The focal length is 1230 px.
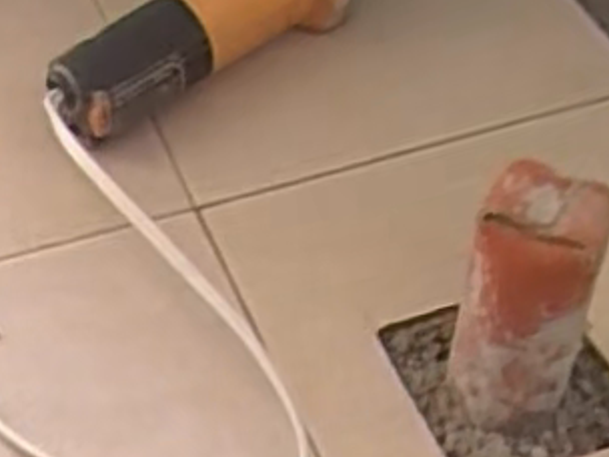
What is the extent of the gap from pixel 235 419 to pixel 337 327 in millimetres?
84

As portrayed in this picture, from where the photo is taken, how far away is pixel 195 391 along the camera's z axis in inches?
23.40

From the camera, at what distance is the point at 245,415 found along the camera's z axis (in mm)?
583

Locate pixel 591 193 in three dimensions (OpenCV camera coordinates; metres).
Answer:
(0.121, -0.015, 0.530)

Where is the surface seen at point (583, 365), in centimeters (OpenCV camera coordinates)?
(13.9, 6.9, 62.6)

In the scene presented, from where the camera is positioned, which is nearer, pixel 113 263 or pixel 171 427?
pixel 171 427

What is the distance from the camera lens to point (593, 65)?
0.772m

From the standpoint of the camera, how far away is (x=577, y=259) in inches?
20.59

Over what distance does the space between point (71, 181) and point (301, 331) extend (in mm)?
160

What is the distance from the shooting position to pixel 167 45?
70.9cm

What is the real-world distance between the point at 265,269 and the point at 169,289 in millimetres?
57

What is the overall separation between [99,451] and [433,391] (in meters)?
0.168

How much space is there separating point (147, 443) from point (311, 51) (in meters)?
0.294

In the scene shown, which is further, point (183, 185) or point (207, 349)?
point (183, 185)

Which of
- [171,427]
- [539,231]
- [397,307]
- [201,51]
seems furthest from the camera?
[201,51]

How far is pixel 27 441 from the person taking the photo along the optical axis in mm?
576

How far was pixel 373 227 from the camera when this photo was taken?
687mm

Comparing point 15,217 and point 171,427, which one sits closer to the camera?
point 171,427

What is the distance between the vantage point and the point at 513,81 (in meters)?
0.759

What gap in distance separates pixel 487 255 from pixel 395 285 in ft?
0.400

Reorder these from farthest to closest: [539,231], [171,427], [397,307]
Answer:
[397,307]
[171,427]
[539,231]

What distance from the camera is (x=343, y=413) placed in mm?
603

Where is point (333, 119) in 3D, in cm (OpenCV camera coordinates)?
(1.7, -6.4, 72.9)
